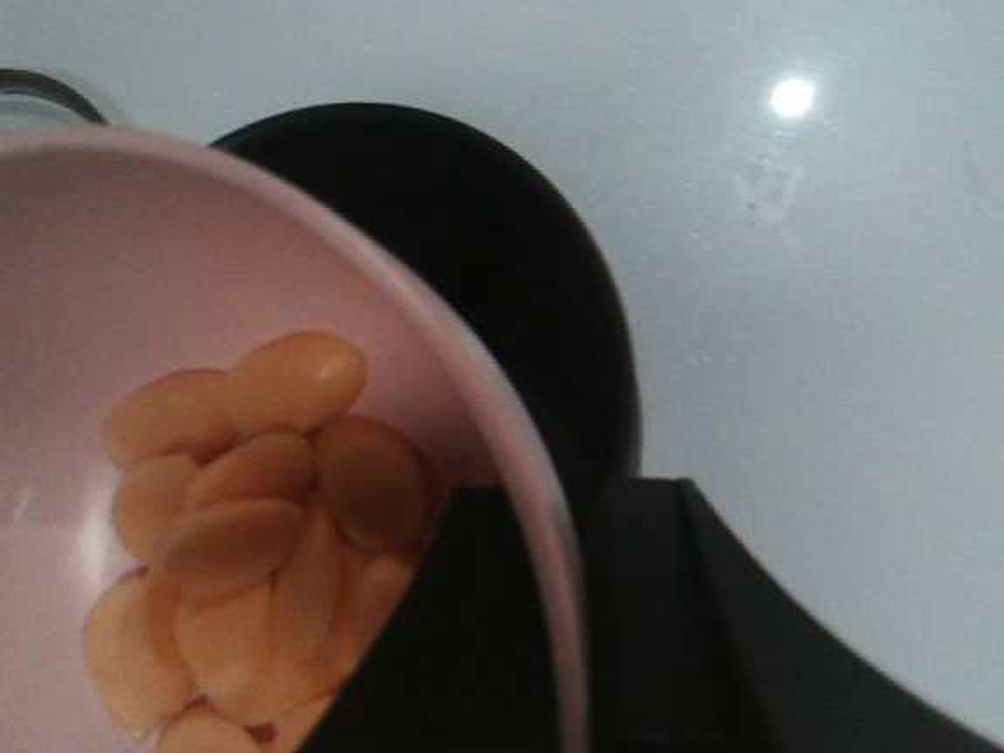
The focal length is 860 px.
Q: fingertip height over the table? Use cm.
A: 17.7 centimeters.
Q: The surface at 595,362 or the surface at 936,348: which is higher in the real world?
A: The surface at 595,362.
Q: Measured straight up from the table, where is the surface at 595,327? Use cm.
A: 8.0 centimeters.
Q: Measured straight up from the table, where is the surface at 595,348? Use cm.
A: 7.9 centimeters.
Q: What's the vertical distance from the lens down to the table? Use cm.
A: 29.6 centimeters.
